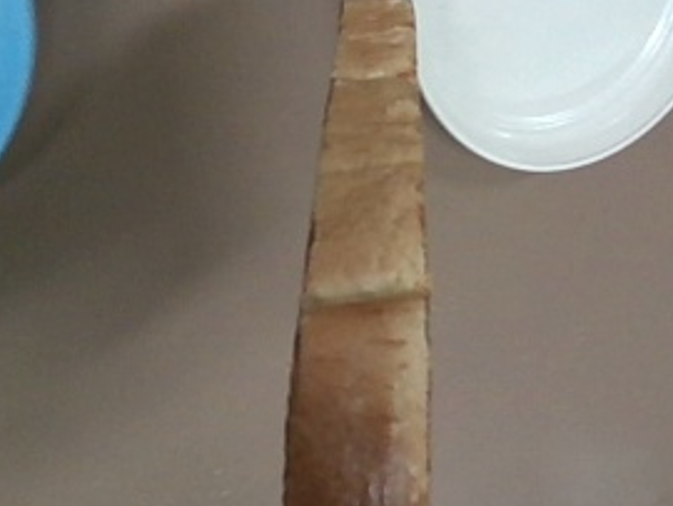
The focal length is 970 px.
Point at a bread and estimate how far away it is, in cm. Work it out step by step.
Location: (360, 352)
Opposite edges: (302, 296), (426, 297)
Apparent size = sqrt((426 - 302)^2 + (297 - 296)^2) = 124 px
True size: about 1.7 cm
Distance from the camera = focal length * true size / apparent size = 970 * 1.7 / 124 = 13.3 cm
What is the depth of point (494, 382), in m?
0.57
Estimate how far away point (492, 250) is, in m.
0.54
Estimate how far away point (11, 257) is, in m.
0.41
